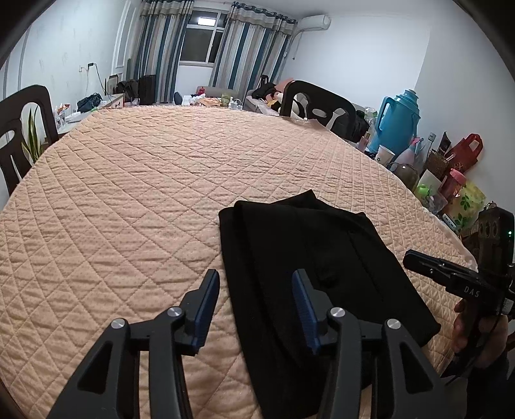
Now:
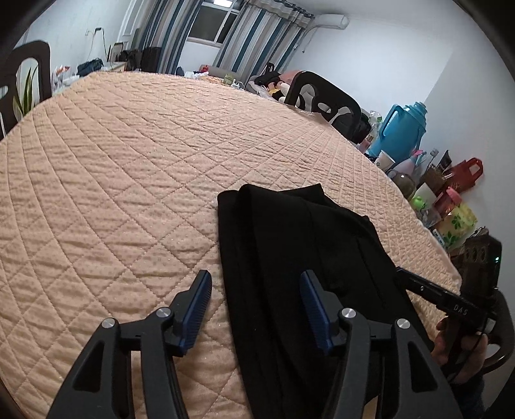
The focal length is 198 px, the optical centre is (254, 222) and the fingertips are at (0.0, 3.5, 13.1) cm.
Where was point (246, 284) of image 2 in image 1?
[244, 282]
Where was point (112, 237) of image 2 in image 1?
[135, 255]
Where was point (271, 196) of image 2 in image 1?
[262, 209]
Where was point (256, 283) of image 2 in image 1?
[252, 281]
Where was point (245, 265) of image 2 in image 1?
[242, 267]
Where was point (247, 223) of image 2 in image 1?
[241, 234]
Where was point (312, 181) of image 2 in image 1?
[307, 188]
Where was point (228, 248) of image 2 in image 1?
[229, 256]
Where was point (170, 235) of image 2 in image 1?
[181, 249]
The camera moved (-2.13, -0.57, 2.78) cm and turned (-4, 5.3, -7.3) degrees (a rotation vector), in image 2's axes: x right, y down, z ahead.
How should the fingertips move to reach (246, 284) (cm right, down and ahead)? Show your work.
In image 1: (244, 282)
Lens distortion: small
Without the rotation = (244, 282) rotated by (4, -5.3, 7.3) degrees = (219, 265)
Shift in x = 219 − 246 = -27 px
Pixels from centre = 219 − 254 = -35 px
Depth = (focal length × move right − pixels from centre × move ahead) ÷ shift = (198 × (-2.13) − (-35) × 2.78) ÷ (-27) = (-421.74 − (-97.3)) ÷ (-27) = -324.44 ÷ (-27) = 12.0 cm
Right of the camera = (x − centre x) × depth ÷ focal length = (246 − 254) × 12.0 ÷ 198 = -0.5 cm
Down from the camera = (y − centre y) × depth ÷ focal length = (284 − 222) × 12.0 ÷ 198 = 3.8 cm
From the fingertips = (right, down, depth) − fingertips = (-0.5, 3.8, 12.0) − (0.0, 3.5, 13.1) = (-0.5, 0.3, -1.1) cm
Would closing now pinch that exact spot? yes
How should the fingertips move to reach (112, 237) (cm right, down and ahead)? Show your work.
In image 1: (135, 255)
Lens distortion: too large to triangulate
Depth ≈ 11.3 cm
Right of the camera ≈ -9.9 cm
Down from the camera ≈ 1.1 cm
From the fingertips = (right, down, depth) − fingertips = (-9.9, 1.1, 11.3) − (0.0, 3.5, 13.1) = (-9.9, -2.4, -1.8) cm
Would closing now pinch that exact spot? no
